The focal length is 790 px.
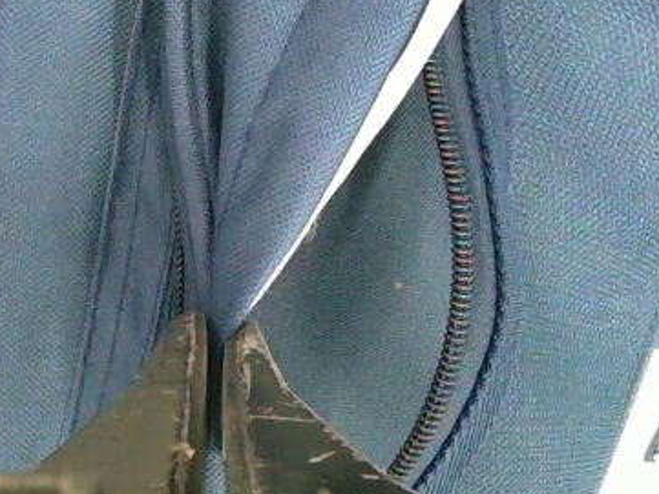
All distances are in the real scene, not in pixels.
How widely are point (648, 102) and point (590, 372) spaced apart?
6.6cm

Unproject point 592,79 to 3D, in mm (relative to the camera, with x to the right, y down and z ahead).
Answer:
(57, -37, 183)

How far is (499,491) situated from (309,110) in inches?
4.56

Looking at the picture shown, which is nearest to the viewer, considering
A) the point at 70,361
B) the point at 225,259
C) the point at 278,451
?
the point at 278,451

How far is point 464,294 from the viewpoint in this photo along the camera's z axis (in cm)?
18.0

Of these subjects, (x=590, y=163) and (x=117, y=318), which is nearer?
(x=117, y=318)

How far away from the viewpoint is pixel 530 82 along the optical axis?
0.177m

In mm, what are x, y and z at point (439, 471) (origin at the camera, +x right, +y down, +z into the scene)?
(25, 53, 191)

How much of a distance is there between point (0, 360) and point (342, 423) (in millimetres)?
78

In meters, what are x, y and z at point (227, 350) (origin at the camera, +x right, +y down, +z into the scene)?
(-0.017, 0.017, 0.125)

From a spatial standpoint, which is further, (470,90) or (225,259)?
(470,90)

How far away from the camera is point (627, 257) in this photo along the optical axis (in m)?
0.200

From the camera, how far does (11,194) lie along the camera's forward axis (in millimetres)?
146

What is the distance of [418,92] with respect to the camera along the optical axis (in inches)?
6.61

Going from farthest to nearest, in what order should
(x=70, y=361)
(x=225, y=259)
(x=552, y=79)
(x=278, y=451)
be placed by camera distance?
1. (x=552, y=79)
2. (x=70, y=361)
3. (x=225, y=259)
4. (x=278, y=451)

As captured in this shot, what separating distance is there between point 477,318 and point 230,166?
0.071 m

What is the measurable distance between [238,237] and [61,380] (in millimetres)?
54

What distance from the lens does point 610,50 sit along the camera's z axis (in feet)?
0.599

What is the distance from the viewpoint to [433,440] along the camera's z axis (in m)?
0.188

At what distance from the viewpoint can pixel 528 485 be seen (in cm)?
20.7

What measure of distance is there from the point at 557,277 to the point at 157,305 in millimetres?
95

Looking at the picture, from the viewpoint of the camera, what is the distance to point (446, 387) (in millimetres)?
184

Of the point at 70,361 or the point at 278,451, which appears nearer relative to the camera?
the point at 278,451
